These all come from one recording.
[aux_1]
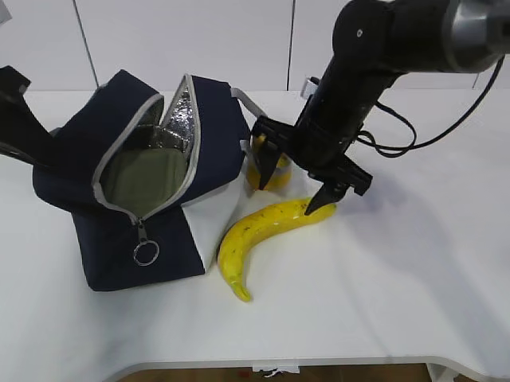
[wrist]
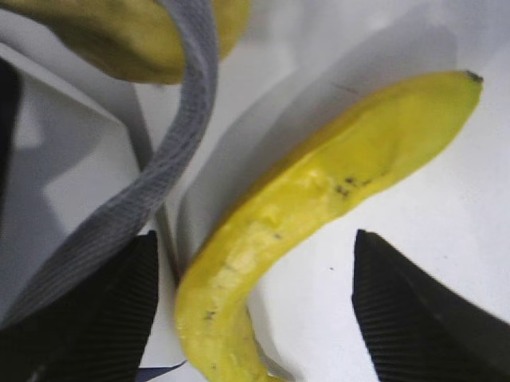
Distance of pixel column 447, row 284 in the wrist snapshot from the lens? about 18.6 cm
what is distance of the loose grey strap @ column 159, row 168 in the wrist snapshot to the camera about 10.4 cm
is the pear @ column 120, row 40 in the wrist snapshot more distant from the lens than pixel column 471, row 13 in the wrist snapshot no
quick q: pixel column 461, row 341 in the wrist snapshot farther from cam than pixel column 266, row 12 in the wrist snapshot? no
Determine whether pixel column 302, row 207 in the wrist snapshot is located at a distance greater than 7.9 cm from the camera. yes
